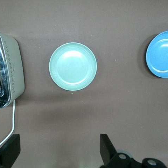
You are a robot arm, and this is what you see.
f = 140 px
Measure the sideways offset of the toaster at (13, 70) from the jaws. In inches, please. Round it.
Left 7 inches
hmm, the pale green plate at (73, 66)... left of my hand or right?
Right
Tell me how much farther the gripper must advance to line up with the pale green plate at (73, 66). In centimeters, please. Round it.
43 centimeters
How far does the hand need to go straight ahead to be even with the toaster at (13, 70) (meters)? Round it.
0.30 meters
